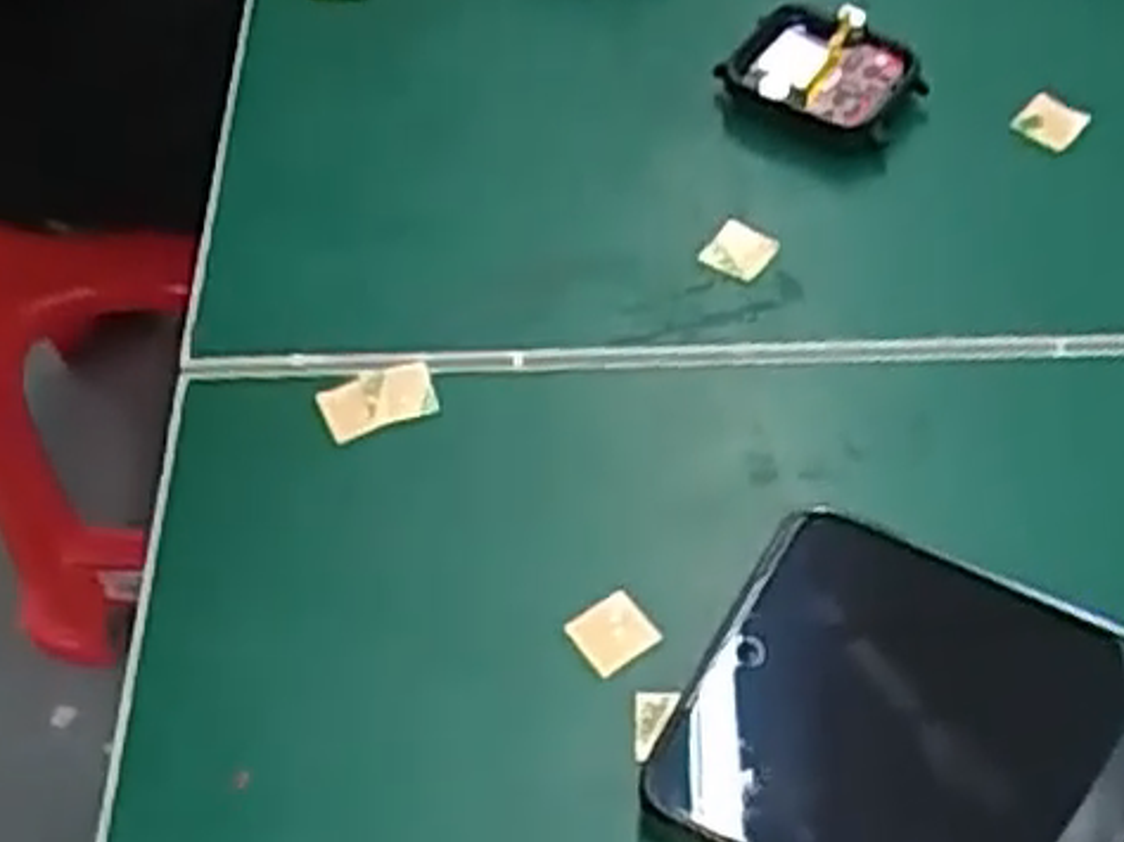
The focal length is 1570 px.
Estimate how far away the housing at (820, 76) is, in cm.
40.1
